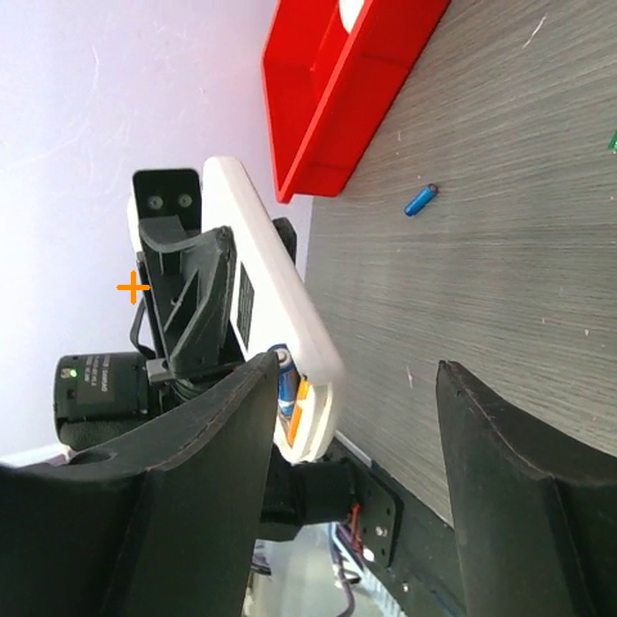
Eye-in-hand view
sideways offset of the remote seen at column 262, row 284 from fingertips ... Left 33 mm.
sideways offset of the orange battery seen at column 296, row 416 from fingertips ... Left 21 mm.
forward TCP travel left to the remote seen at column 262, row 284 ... 37 mm.
